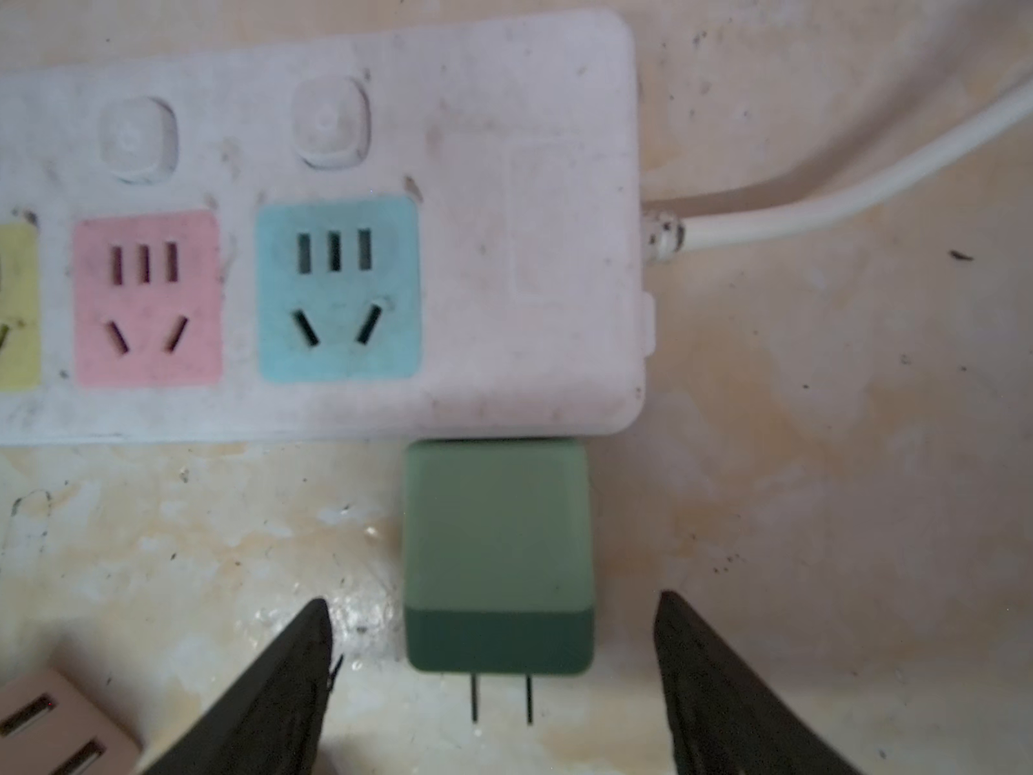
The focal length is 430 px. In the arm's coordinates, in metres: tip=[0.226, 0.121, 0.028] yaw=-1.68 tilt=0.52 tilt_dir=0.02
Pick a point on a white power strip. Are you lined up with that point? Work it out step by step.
White power strip: pixel (323, 237)
Going straight down, the gripper lands at: (488, 628)
Offset right in the image ≈ -0.034 m
Offset up in the image ≈ 0.078 m
Image right, in the arm's axes = (cos(yaw), sin(yaw)) = (cos(-1.68), sin(-1.68)) = (-0.109, -0.994)
Image up, in the arm's axes = (-sin(yaw), cos(yaw)) = (0.994, -0.109)
Move = offset right × image right + offset up × image up = -0.034 × (-0.109, -0.994) + 0.078 × (0.994, -0.109) = (0.081, 0.025) m
Goal = tip + move = (0.226, 0.121) + (0.081, 0.025) = (0.307, 0.146) m
Distance to move = √(0.081² + 0.025²) = 0.085 m
Lined up (within 0.02 m)? 0.085 ≥ 0.02, so no
